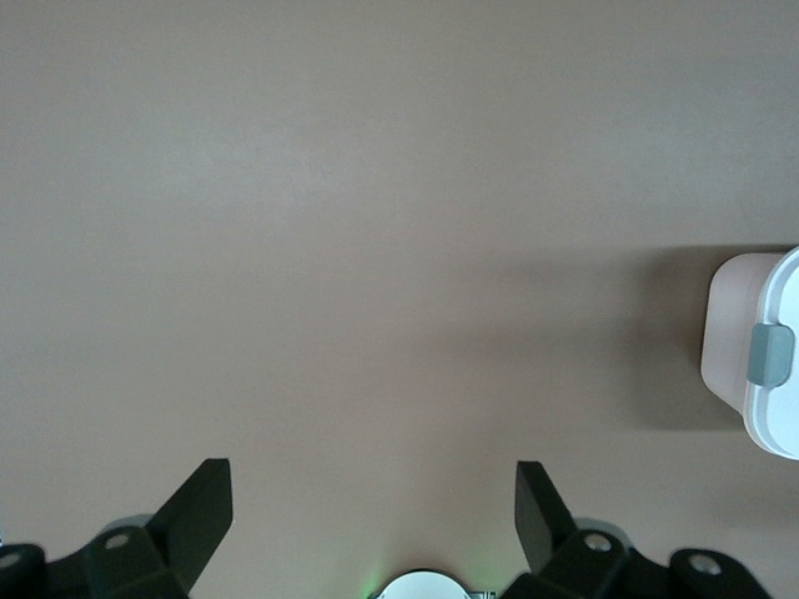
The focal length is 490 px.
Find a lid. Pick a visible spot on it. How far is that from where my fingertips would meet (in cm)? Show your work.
Where the fingertips would meet: pixel (373, 487), depth ≈ 16.4 cm
Lid: pixel (772, 389), depth ≈ 50.1 cm
Ahead = object depth − fingertip depth = 50.1 − 16.4 = 33.7 cm
Right of the fingertips ≈ 39.5 cm
Down from the fingertips ≈ 2.7 cm
Distance = √(ahead² + right² + down²) = √(33.7² + 39.5² + 2.7²) = 52.0 cm
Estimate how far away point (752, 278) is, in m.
0.535
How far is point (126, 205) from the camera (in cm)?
63.2
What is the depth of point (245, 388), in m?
0.679
